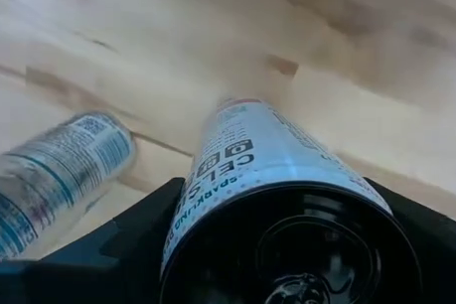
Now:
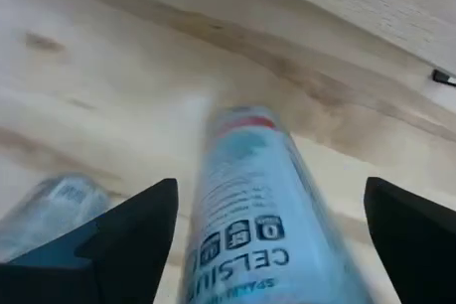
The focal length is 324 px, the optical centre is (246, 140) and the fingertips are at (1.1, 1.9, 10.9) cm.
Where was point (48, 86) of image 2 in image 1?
[74, 27]
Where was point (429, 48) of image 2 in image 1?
out of view
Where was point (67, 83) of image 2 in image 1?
[89, 23]
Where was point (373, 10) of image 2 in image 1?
out of view
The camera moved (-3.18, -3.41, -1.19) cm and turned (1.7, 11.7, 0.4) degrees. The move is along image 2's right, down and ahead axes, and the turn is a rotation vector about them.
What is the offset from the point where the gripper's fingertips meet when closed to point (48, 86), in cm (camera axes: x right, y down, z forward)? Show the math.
Match in image 1: (74, 27)
Lens distortion: small
Without the rotation = (74, 27) rotated by (-1.7, -11.7, -0.4) degrees = (-21, 24)
Parallax in x = -21 - 48 = -69 px
Pixels from centre = -21 - 246 = -267 px
Depth = (focal length · move right - pixels from centre · move ahead) / parallax = (324 · (-3.18) - (-267) · (-1.19)) / (-69) = (-1030.32 - 317.73) / (-69) = -1348.05 / (-69) = 19.5 cm
Right of the camera = (x - centre x) · depth / focal length = (48 - 246) · 19.5 / 324 = -11.9 cm
Down from the camera = (y - centre y) · depth / focal length = (86 - 140) · 19.5 / 324 = -3.2 cm
Offset = (right, down, depth) - fingertips = (-11.9, -3.2, 19.5) - (1.1, 1.9, 10.9) = (-13.0, -5.1, 8.6) cm
Between the fingers? no
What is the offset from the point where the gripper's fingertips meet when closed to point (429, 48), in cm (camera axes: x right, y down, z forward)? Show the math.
Match in image 1: out of view, so can't triangulate
Depth by eye ≈ 17.0 cm
Right of the camera = (x - centre x) · depth / focal length = (429 - 246) · 17.0 / 324 = 9.6 cm
Down from the camera = (y - centre y) · depth / focal length = (48 - 140) · 17.0 / 324 = -4.8 cm
Offset = (right, down, depth) - fingertips = (9.6, -4.8, 17.0) - (1.1, 1.9, 10.9) = (8.5, -6.7, 6.1) cm
Between the fingers? no
